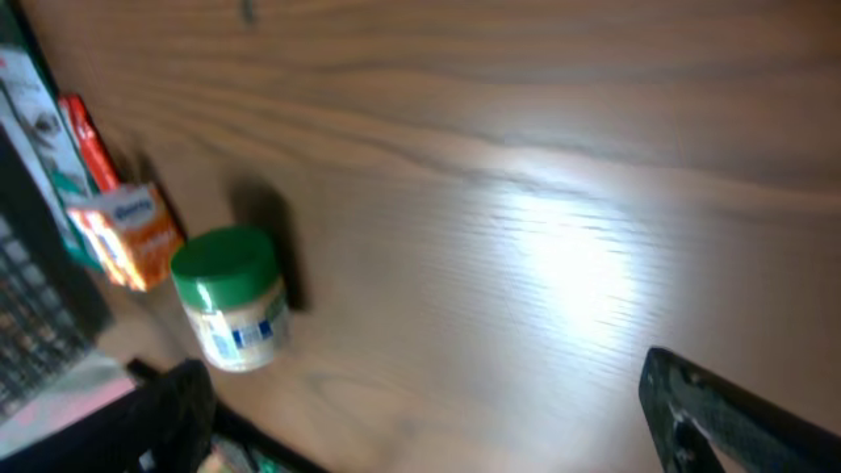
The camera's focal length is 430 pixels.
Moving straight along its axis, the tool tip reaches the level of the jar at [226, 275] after 15.8cm.
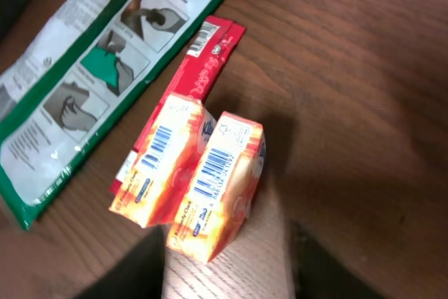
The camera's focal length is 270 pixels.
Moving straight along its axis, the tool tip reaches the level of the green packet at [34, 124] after 13.8cm.
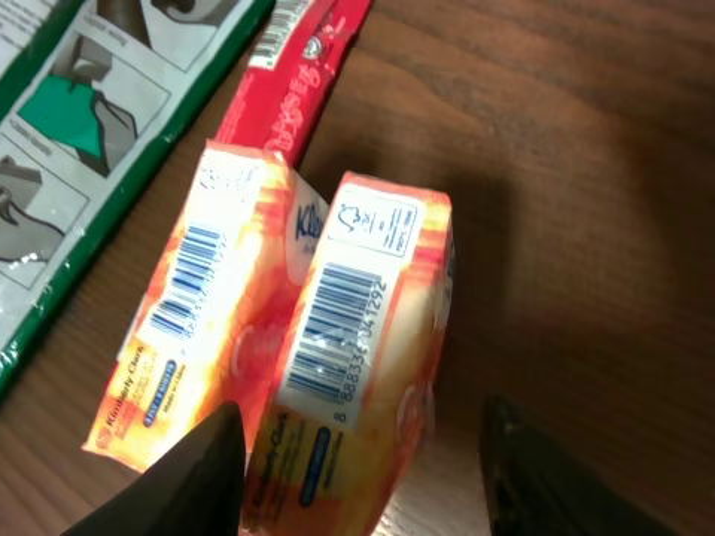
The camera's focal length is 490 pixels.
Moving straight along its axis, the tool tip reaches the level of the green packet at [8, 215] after 9.0cm.
